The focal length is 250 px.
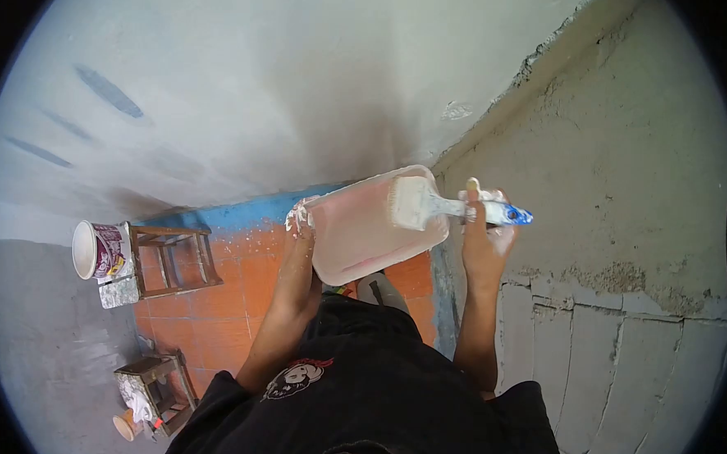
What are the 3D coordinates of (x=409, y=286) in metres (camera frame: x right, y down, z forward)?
(0.248, 0.322, 1.330)

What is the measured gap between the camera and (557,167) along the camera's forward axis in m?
0.553

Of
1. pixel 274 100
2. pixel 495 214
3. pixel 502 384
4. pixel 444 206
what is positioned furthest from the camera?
pixel 502 384

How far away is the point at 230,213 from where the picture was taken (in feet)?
4.405

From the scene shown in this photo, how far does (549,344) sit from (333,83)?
1035mm

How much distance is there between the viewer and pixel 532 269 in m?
0.733

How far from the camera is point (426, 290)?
4.493ft

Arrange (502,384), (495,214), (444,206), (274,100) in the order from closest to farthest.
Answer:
(495,214) < (444,206) < (274,100) < (502,384)

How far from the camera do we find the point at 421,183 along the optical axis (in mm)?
303

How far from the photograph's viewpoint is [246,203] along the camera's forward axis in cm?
135.1

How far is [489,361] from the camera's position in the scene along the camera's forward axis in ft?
1.000

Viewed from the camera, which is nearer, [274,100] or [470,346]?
[470,346]

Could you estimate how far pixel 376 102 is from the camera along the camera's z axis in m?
0.627

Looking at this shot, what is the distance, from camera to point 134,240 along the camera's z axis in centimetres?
64.3

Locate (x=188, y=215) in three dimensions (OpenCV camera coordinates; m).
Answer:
(-1.097, -0.088, 1.311)

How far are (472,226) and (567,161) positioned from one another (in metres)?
0.545

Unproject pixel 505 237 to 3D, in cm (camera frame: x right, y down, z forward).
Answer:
(15.7, 1.1, 24.9)

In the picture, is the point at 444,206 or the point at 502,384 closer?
the point at 444,206

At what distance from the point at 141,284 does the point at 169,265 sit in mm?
672

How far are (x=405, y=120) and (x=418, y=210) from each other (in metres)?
0.521

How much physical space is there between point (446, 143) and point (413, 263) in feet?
2.223

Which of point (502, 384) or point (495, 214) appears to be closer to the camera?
point (495, 214)

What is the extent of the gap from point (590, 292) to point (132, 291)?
146.2cm
